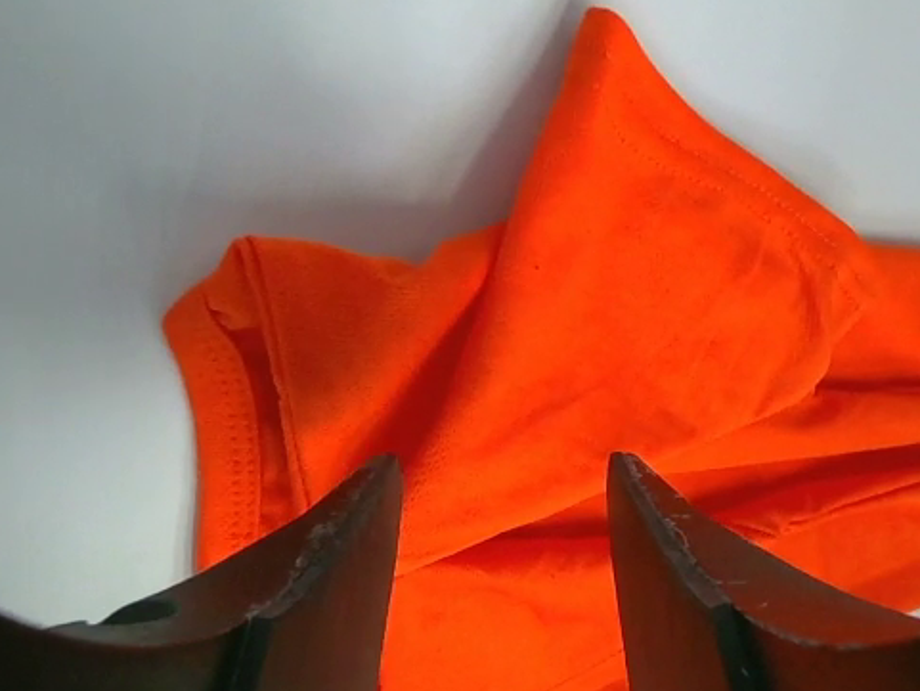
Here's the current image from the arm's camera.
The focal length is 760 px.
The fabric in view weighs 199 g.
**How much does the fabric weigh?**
199 g

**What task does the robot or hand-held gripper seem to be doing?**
Handling or folding a garment

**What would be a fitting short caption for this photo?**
Gripper over a crumpled orange cloth

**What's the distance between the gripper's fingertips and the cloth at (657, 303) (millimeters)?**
96

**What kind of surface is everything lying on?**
A plain white or pale grey surface

